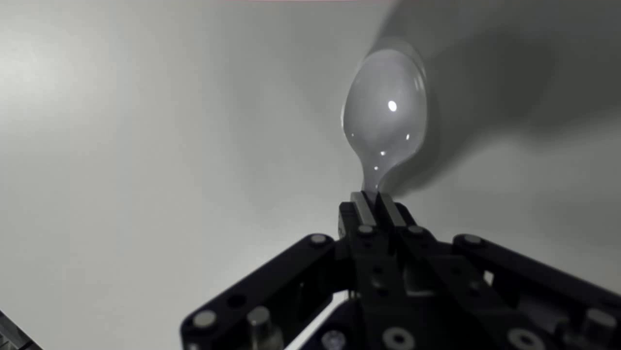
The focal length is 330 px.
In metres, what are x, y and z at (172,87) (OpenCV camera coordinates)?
(-0.081, -0.053, 0.203)

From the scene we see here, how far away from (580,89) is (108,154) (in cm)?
28.0

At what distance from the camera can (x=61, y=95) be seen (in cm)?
24.4

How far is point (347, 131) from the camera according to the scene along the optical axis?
0.170 meters

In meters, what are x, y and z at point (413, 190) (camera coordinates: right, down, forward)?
(0.055, 0.008, 0.170)

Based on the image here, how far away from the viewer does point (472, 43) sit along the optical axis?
0.452ft

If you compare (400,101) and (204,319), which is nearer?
(204,319)

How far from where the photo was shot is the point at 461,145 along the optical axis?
154 mm

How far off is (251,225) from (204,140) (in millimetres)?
63

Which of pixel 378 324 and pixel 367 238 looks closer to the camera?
pixel 378 324

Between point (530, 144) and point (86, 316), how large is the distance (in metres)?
0.425

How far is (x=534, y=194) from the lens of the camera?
0.491 feet

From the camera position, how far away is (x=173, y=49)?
0.193 meters

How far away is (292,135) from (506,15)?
0.109 m

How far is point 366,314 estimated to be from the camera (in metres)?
0.076

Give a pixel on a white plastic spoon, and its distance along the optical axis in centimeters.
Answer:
(385, 107), 16.0 centimeters

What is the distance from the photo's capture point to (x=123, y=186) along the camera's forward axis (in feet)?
0.833

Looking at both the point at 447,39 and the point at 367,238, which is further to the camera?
the point at 447,39
